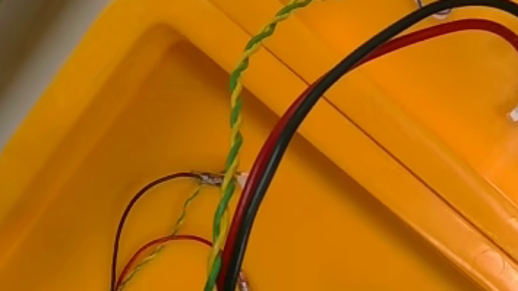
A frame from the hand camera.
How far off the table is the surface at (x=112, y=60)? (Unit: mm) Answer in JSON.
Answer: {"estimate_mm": 72}
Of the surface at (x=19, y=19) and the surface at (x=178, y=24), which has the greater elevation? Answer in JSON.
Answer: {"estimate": "surface at (x=178, y=24)"}
